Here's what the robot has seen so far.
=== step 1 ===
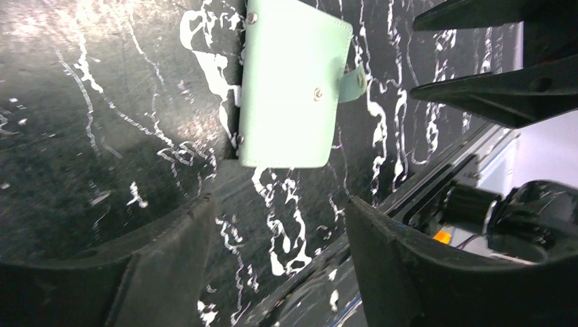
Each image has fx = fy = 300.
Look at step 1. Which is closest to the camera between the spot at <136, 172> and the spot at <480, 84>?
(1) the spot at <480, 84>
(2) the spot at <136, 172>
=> (2) the spot at <136, 172>
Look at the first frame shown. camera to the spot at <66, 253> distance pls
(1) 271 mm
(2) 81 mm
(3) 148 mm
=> (3) 148 mm
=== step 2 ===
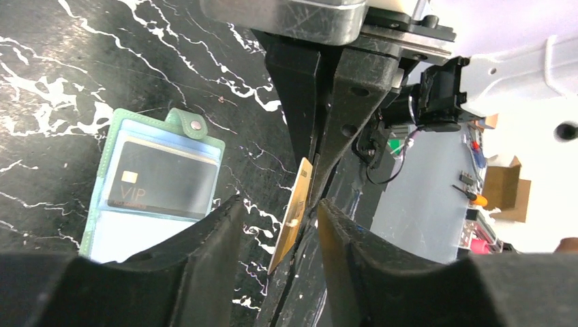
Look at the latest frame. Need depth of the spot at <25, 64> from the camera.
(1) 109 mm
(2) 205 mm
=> (2) 205 mm
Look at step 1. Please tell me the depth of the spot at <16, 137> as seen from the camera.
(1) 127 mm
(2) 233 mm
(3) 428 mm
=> (1) 127 mm
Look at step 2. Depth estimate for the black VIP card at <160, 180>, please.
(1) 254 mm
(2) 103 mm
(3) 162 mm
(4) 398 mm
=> (1) 254 mm
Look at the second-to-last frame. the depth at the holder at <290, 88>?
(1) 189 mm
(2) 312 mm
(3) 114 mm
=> (1) 189 mm
